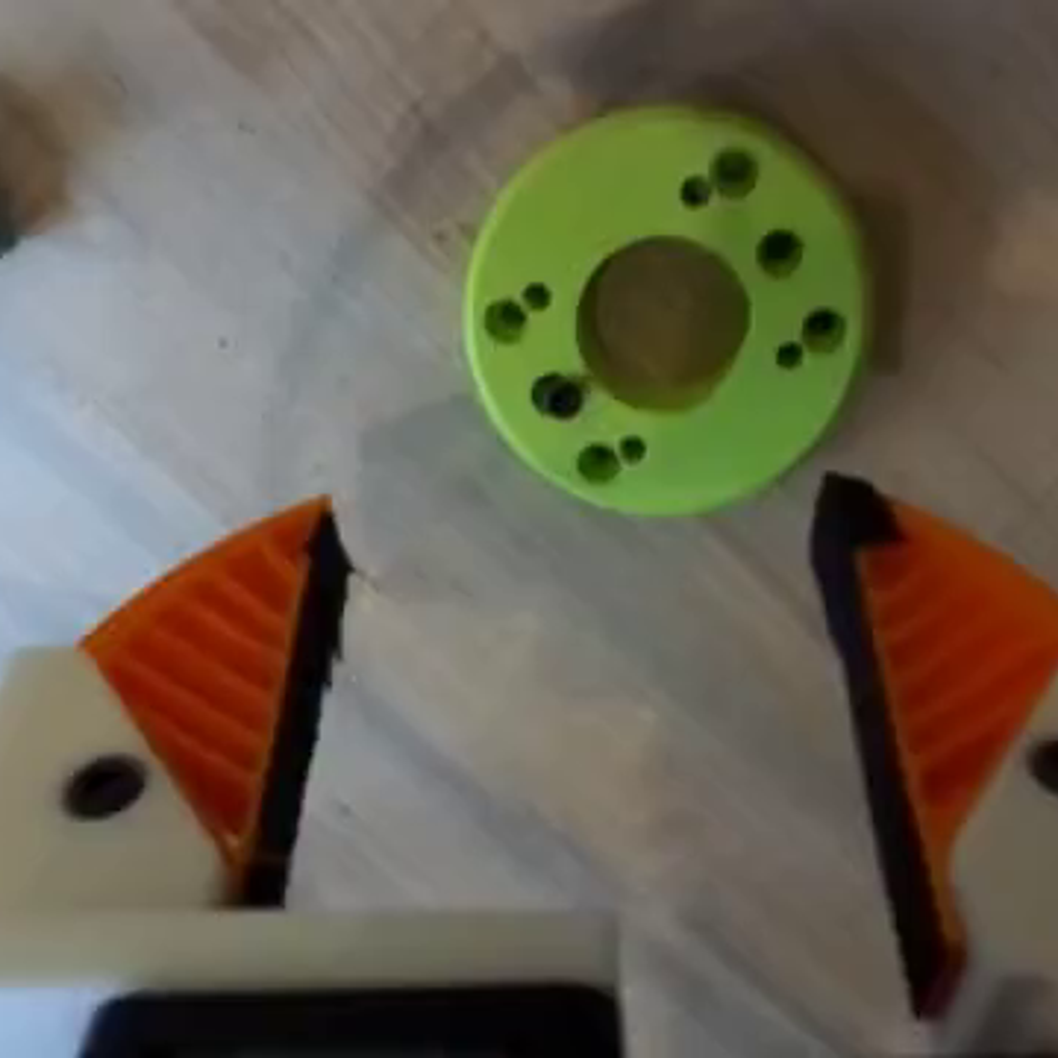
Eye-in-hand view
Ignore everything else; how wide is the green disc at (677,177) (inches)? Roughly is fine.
4

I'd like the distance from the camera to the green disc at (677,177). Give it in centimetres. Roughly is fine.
23

